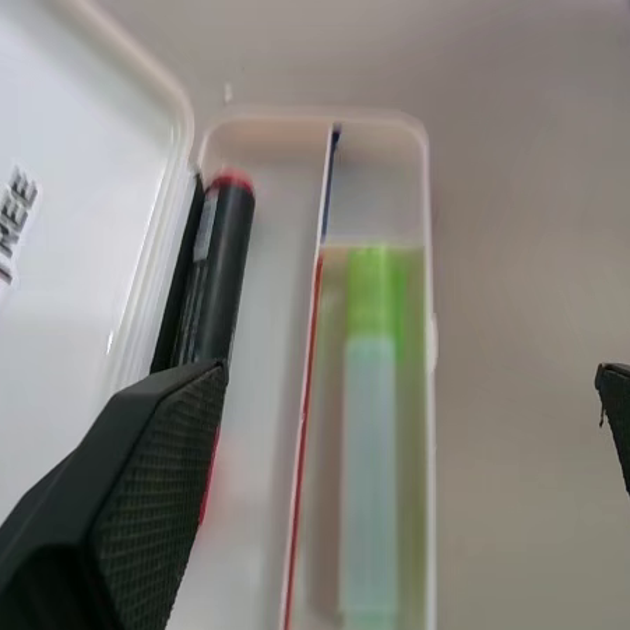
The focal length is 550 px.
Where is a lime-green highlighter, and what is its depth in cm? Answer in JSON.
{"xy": [368, 594], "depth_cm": 16.2}
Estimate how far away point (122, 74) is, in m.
0.184
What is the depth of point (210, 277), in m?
0.195
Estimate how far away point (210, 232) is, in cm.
20.4
